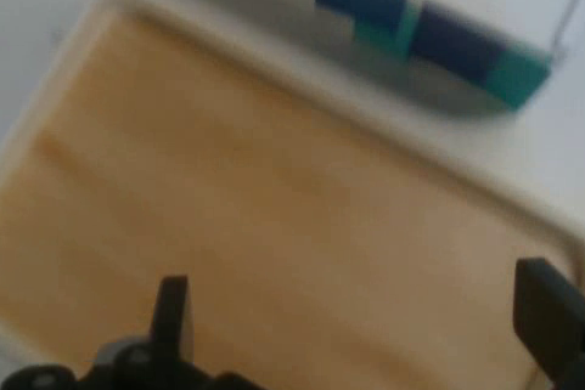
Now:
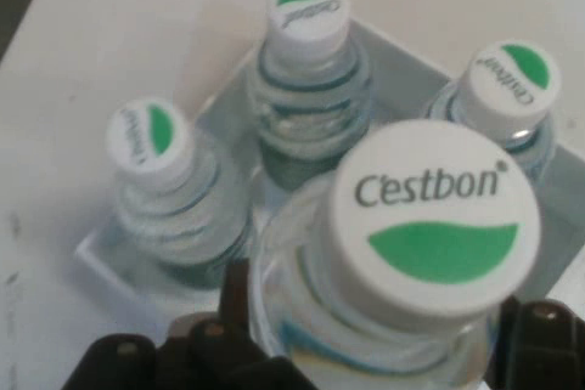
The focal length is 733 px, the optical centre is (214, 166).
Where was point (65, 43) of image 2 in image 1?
out of view
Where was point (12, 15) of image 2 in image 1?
out of view
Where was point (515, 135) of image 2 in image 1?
out of view
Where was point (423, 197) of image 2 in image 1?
out of view
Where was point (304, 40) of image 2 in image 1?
out of view
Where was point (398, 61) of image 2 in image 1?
out of view
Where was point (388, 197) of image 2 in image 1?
out of view
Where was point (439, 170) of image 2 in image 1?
out of view
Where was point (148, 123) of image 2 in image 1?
out of view
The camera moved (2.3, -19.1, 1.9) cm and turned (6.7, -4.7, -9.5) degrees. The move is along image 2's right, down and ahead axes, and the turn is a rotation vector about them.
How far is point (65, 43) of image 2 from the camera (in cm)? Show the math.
Match in image 1: out of view, so can't triangulate
Depth ≈ 51.7 cm
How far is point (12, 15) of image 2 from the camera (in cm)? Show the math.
Match in image 1: out of view, so can't triangulate
Depth ≈ 57.3 cm
